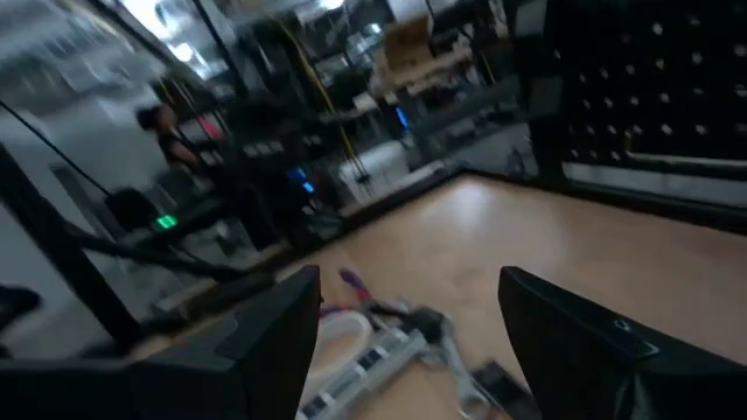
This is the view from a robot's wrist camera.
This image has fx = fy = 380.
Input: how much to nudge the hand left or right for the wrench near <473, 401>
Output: right 63 mm
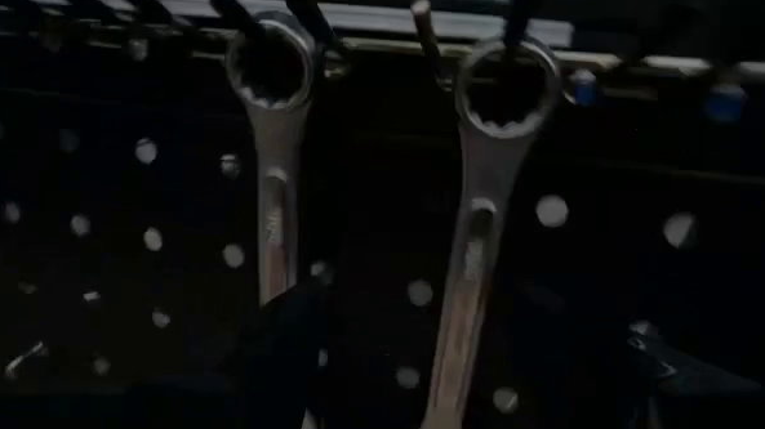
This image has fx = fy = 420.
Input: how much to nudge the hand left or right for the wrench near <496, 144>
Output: right 18 mm
